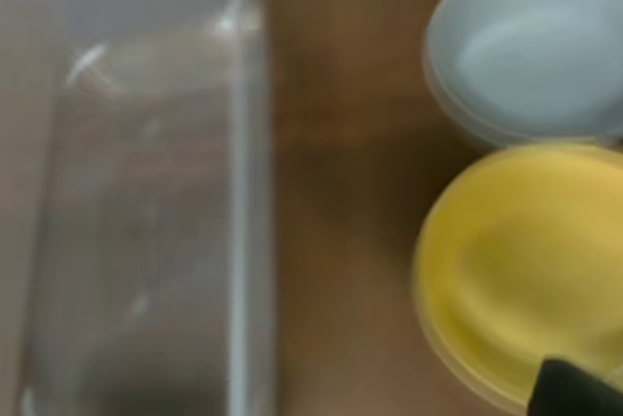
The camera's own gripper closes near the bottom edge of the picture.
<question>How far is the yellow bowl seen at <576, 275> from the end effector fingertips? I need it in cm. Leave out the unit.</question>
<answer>25.5</answer>
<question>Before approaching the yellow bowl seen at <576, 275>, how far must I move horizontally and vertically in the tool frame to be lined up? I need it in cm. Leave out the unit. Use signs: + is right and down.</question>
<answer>(16.4, 9.0)</answer>
